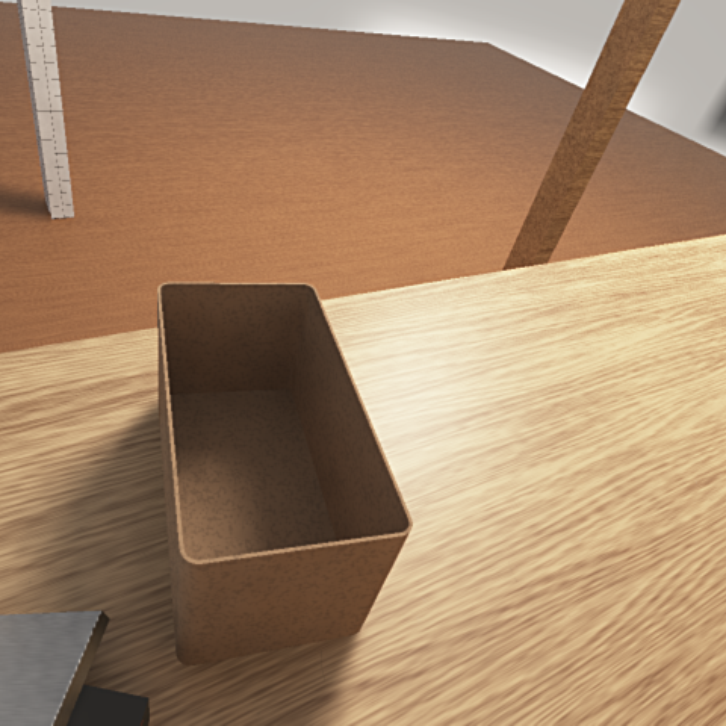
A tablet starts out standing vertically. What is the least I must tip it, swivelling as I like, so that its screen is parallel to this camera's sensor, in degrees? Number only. 39
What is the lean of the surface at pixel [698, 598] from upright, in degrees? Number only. 90
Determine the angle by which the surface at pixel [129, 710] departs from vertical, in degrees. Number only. 90
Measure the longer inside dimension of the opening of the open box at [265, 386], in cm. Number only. 27
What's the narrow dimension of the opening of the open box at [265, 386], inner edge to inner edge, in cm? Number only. 14
